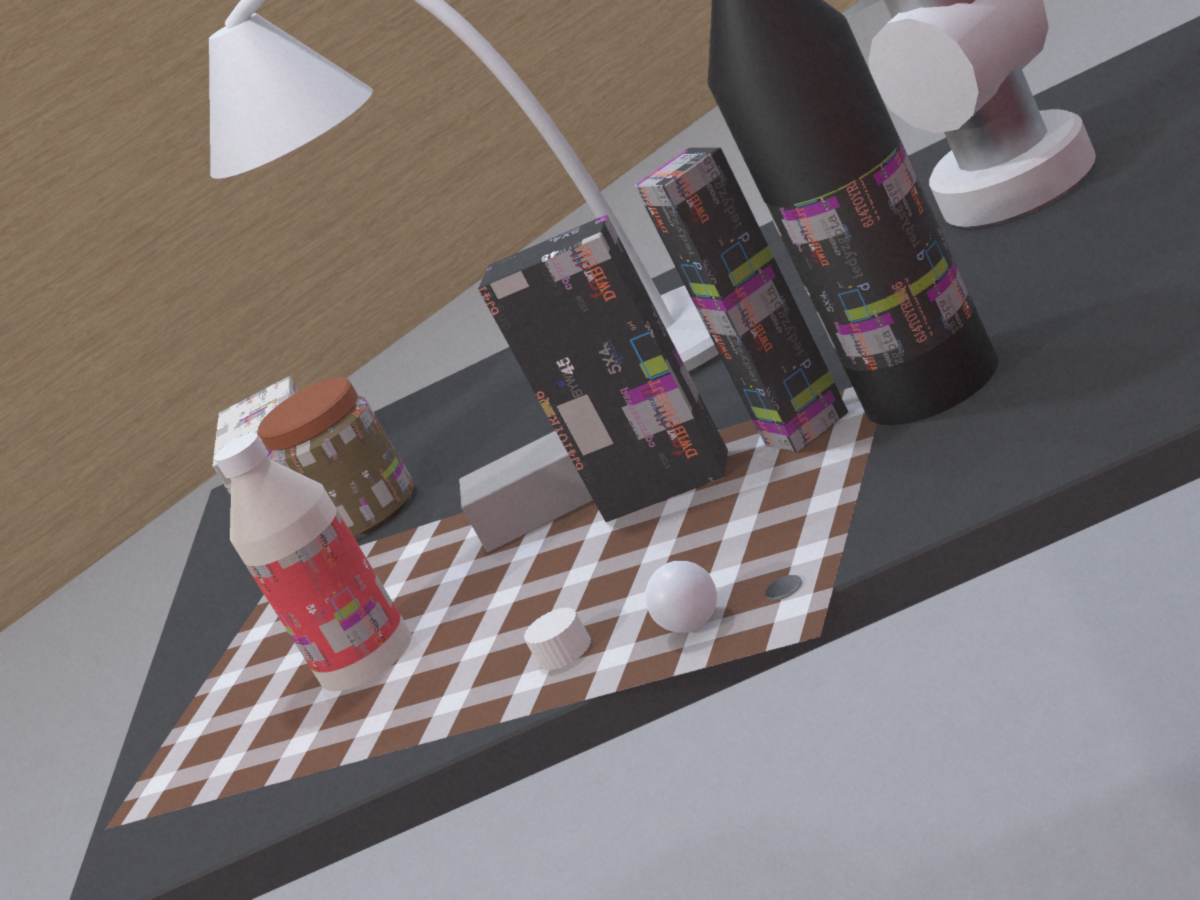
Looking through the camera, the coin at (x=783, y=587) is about 1.15m away.
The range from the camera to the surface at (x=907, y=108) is 1.46m.
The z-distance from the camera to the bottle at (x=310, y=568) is 1.27m.
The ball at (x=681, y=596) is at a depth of 1.13m.
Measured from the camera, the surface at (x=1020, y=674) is 2.58m away.
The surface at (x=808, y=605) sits 1.12m from the camera.
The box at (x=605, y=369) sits 1.29m from the camera.
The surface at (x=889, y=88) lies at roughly 1.46m from the camera.
